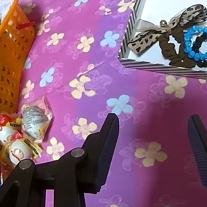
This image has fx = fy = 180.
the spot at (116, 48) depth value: 32.0cm
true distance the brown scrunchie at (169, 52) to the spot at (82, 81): 15.5cm
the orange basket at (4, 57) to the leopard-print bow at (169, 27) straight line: 33.5cm
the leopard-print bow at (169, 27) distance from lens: 26.4cm
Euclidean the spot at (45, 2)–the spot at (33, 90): 25.0cm
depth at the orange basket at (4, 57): 34.3cm
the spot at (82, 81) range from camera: 31.7cm
